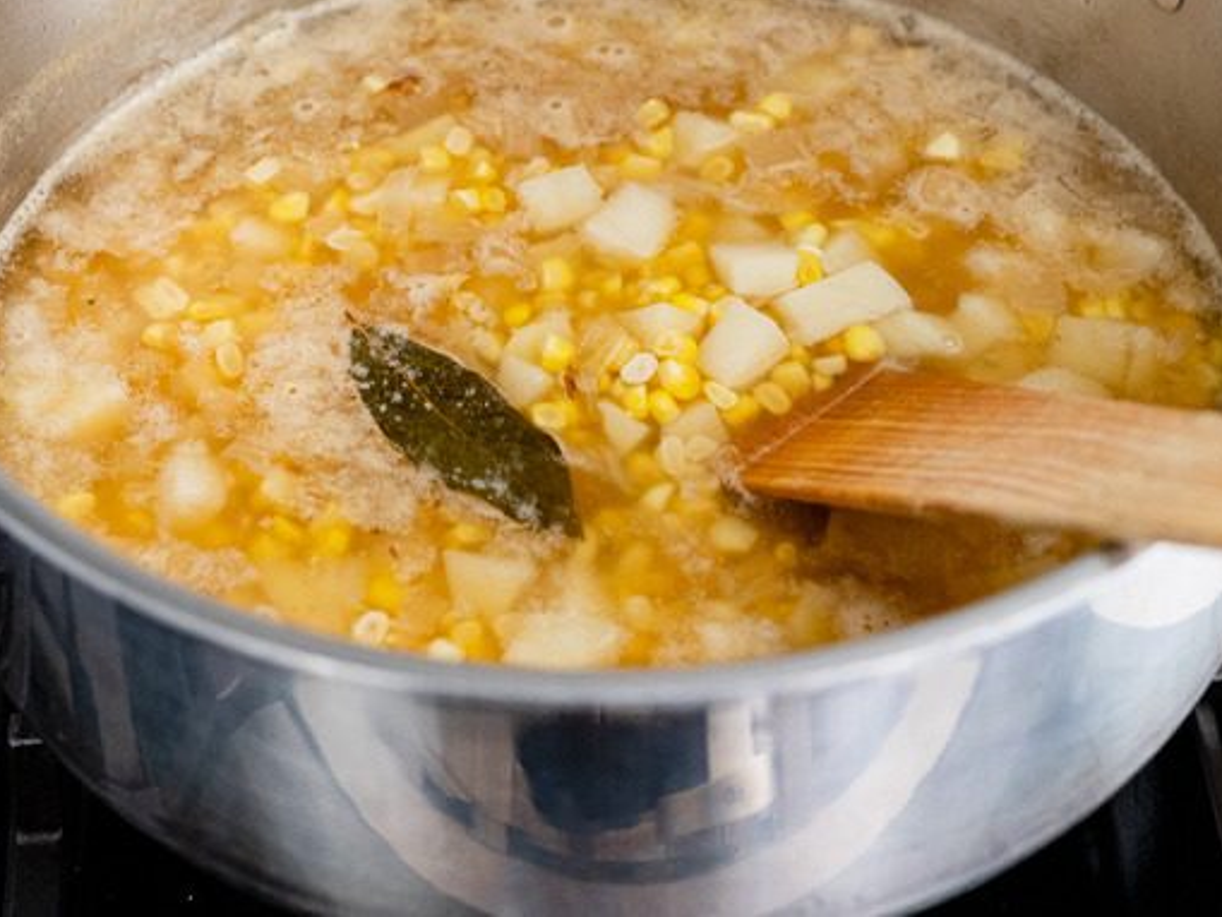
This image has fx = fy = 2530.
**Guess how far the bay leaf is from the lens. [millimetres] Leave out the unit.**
471

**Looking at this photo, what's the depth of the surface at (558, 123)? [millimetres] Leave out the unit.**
537

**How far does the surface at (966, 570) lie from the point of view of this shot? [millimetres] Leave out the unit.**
445

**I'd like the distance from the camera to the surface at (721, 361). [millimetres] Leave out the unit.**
483

